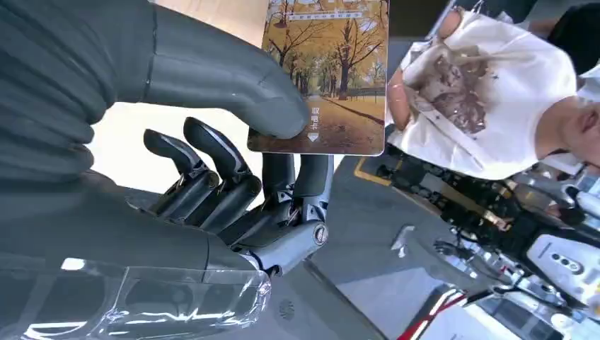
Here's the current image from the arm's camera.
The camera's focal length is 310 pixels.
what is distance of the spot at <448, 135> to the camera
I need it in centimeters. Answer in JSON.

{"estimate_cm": 86.2}

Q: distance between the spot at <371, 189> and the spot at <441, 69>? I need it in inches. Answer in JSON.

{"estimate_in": 65.1}

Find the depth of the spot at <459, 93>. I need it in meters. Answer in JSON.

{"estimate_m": 0.857}

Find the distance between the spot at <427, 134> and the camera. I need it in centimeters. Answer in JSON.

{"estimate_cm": 90.9}

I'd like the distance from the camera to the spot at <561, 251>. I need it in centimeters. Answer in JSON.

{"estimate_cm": 133.2}

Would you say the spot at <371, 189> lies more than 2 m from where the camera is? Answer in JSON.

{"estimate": true}

